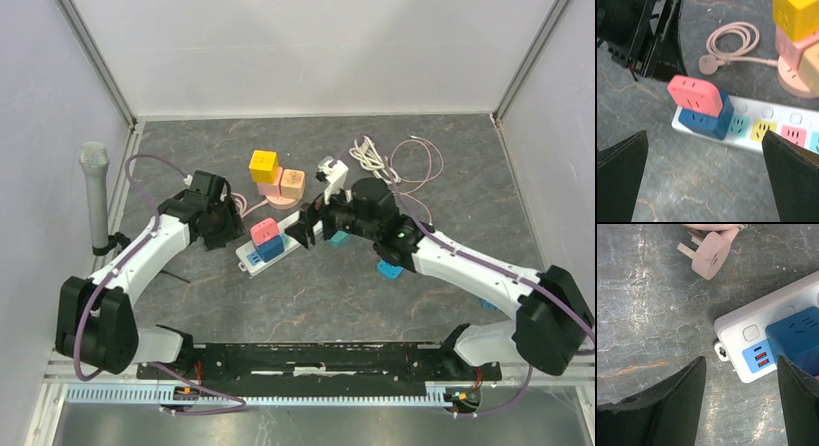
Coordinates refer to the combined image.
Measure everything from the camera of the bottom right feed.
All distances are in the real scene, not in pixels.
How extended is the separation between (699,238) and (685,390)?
12.3cm

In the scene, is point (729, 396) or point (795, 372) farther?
point (729, 396)

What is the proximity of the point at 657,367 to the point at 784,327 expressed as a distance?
14.5 cm

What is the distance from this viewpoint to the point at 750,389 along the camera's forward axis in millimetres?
267

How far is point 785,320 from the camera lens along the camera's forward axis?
0.608 ft

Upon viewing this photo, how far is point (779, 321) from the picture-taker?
0.19 meters

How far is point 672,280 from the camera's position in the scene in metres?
0.20

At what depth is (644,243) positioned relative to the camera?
180 mm

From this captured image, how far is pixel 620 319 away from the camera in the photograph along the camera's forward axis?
207 millimetres

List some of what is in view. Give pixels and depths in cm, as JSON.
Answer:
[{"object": "pink round plug", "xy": [708, 249], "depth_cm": 15.4}]

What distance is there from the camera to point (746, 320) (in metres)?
0.19

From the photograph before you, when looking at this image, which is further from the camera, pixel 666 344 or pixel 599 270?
pixel 666 344

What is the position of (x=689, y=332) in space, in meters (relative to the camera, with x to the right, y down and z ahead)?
(-0.018, -0.003, 0.220)

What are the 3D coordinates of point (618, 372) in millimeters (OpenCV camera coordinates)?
(-94, 40, 232)

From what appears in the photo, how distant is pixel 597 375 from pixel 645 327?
0.07 meters

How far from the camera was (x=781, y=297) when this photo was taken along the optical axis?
18.4 centimetres

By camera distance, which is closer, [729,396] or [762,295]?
[762,295]

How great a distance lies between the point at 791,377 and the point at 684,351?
14.7 centimetres
